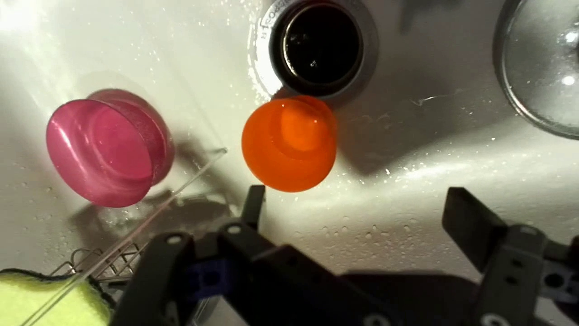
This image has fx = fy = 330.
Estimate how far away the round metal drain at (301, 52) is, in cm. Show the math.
True size ≈ 11.5 cm
Opposite edges: (255, 52), (377, 52)
Size in the image = 377 − 255 = 122 px
Distance from the camera = focal length × true size ÷ size in the image = 330 × 11.5 ÷ 122 = 31.1 cm
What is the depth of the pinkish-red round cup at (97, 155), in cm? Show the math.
True size ≈ 12.8 cm
Opposite edges: (67, 184), (150, 105)
Size in the image = √((150 − 67)² + (184 − 105)²) = 115 px
Distance from the camera = focal length × true size ÷ size in the image = 330 × 12.8 ÷ 115 = 36.7 cm
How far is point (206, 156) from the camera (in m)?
0.378
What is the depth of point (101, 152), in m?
0.396
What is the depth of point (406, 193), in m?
0.327
